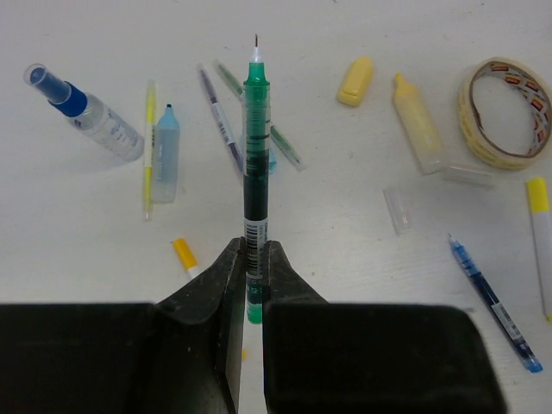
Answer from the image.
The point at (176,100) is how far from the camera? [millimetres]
Approximately 359 mm.
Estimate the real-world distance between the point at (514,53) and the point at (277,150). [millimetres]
Approximately 248 mm.
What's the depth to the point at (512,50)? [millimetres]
Approximately 326 mm.
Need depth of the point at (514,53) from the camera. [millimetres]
Approximately 325 mm.
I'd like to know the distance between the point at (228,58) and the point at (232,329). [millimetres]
Approximately 330 mm.
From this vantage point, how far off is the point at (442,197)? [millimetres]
Approximately 306 mm.
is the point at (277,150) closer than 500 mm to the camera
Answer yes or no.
Yes.
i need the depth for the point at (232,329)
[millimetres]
Approximately 100 mm.
